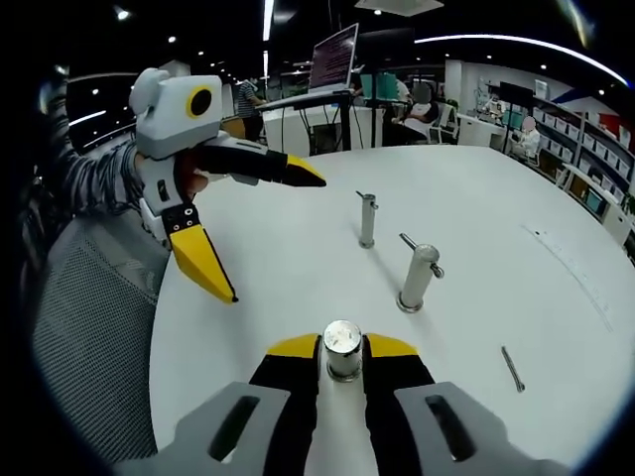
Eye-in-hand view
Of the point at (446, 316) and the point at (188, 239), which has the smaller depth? point at (188, 239)
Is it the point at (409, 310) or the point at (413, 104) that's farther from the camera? point at (413, 104)
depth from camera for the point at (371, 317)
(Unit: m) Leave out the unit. 0.17
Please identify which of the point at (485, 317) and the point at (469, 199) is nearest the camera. point at (485, 317)
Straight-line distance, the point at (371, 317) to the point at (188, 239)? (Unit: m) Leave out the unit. 0.15
